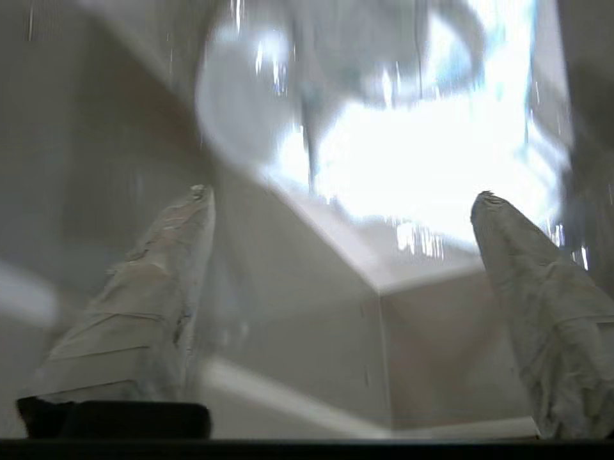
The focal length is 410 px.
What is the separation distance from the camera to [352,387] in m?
0.360

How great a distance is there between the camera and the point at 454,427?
0.350m

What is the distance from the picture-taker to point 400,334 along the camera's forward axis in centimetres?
42.1

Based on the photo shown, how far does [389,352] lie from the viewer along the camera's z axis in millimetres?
415

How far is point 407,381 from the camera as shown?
390 mm

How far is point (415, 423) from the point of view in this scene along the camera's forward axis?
366mm

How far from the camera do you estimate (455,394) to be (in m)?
0.360

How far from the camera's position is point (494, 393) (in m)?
0.344
